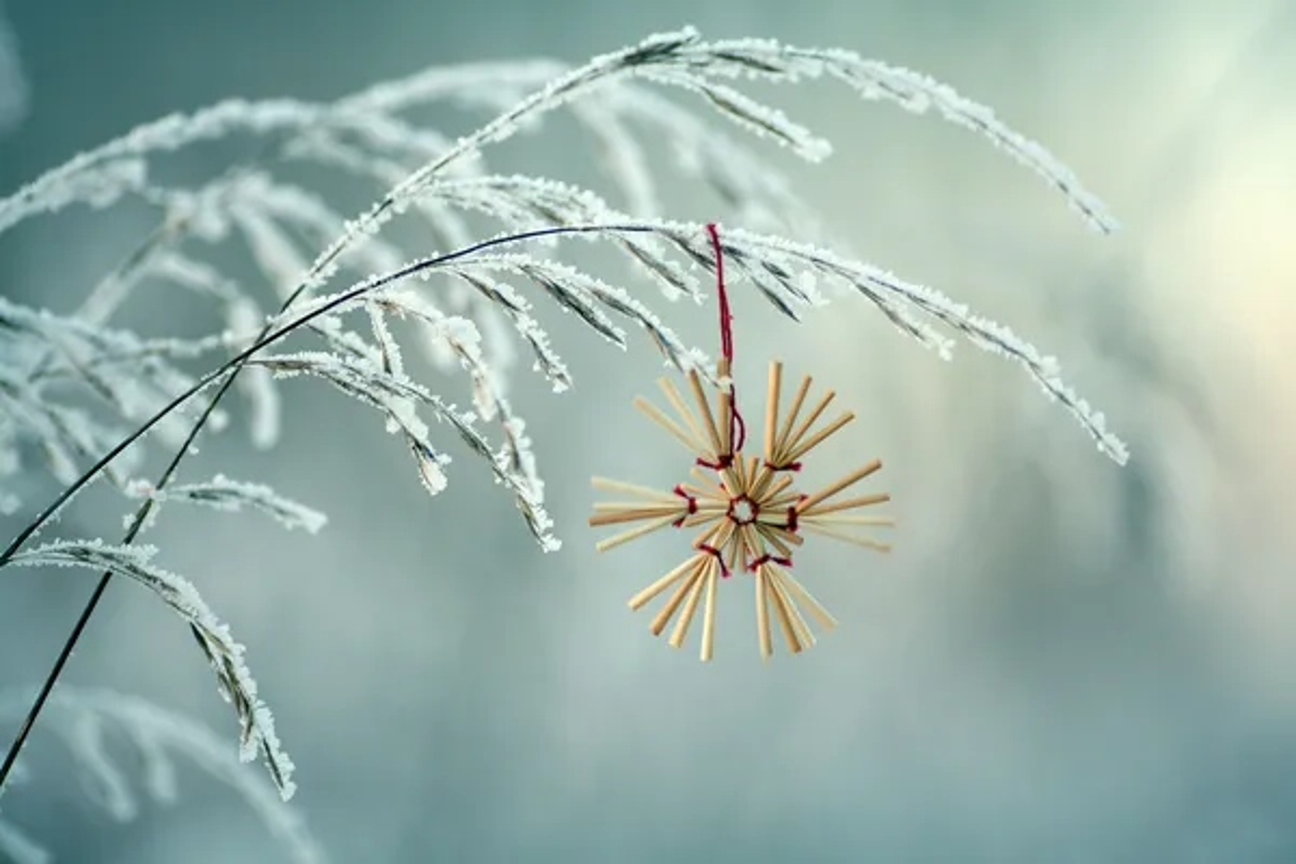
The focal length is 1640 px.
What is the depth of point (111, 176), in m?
0.300
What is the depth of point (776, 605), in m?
0.299
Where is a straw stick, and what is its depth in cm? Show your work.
Position in the image: (772, 409)
Edges: (767, 461), (776, 361)
Span in the image = sqrt((776 - 767)^2 + (461 - 361)^2) = 100 px
Actual span: about 1.8 cm
Depth = focal length * actual span / span in the image = 1640 * 1.8 / 100 = 29.5 cm
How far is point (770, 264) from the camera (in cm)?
25.3
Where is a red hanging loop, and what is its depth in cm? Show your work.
Position in the image: (726, 348)
Edges: (713, 223), (731, 461)
Span in the image = sqrt((731 - 713)^2 + (461 - 223)^2) = 239 px
Actual span: about 4.4 cm
Depth = focal length * actual span / span in the image = 1640 * 4.4 / 239 = 30.2 cm
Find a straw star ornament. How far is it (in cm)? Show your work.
Position in the image: (741, 504)
Edges: (707, 659), (716, 232)
Span in the image = sqrt((716 - 707)^2 + (659 - 232)^2) = 427 px
Actual span: about 7.8 cm
Depth = focal length * actual span / span in the image = 1640 * 7.8 / 427 = 30.0 cm
